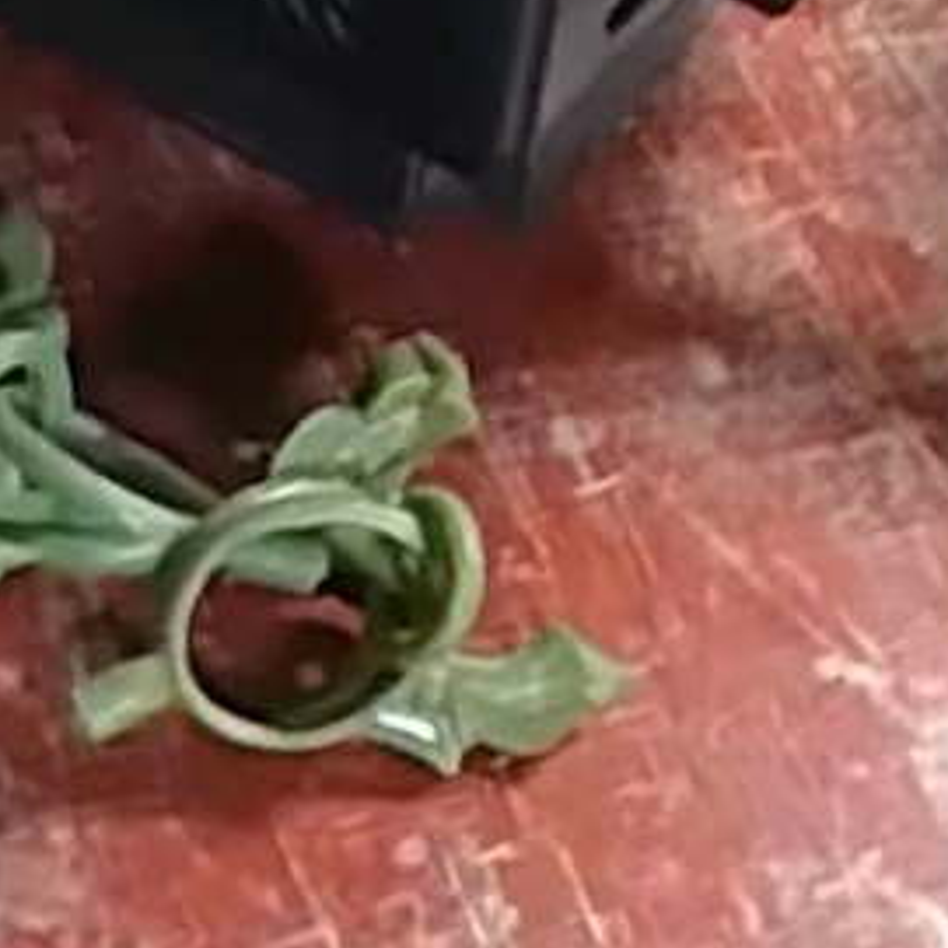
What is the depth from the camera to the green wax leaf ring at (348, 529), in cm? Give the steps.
Edges: (75, 681), (625, 681)
Real span across the line of sight ≈ 4.8 cm
Span in pixels = 625 - 75 = 550 px
Focal length ≈ 2450 px
Depth = focal length * real span / span in pixels = 2450 * 4.8 / 550 = 21.4 cm
